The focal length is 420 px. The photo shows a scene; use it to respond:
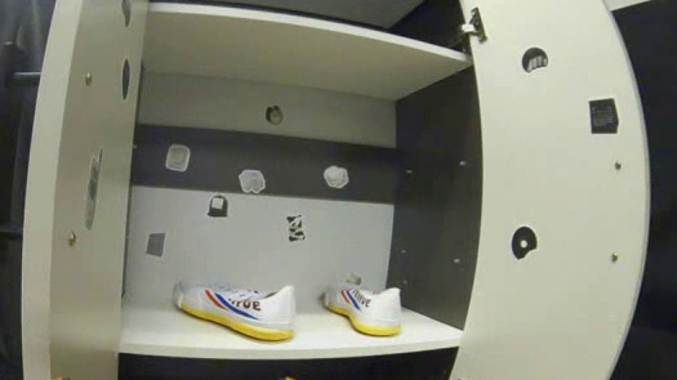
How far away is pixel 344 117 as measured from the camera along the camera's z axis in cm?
76.4

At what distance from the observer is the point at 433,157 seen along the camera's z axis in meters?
0.687

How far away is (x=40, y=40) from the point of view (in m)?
0.892

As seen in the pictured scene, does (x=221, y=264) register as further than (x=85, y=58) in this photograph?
Yes

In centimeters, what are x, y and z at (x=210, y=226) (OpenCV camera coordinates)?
(-21.5, 7.0, 67.1)

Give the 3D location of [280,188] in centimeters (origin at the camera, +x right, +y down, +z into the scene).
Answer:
(-10.1, -0.2, 71.6)

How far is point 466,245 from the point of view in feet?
1.905

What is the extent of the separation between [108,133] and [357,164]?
21.62 inches

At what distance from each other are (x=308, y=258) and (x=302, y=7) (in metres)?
0.532

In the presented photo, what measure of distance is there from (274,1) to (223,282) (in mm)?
592

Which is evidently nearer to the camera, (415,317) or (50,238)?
(50,238)

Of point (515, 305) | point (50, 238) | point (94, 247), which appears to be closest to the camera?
point (50, 238)

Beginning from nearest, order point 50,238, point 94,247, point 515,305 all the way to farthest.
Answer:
point 50,238, point 94,247, point 515,305

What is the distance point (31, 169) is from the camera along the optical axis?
0.145 metres

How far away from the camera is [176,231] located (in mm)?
648

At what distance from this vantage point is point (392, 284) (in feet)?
2.527

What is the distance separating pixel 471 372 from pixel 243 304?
33.1 cm

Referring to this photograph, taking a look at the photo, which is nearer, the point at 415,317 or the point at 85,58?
the point at 85,58

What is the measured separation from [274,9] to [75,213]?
67.5 cm

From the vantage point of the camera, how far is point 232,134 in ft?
2.249

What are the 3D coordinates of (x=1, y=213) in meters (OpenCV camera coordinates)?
(-0.869, 0.065, 0.812)

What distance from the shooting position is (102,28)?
8.27 inches

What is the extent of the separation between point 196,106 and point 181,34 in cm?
19.4
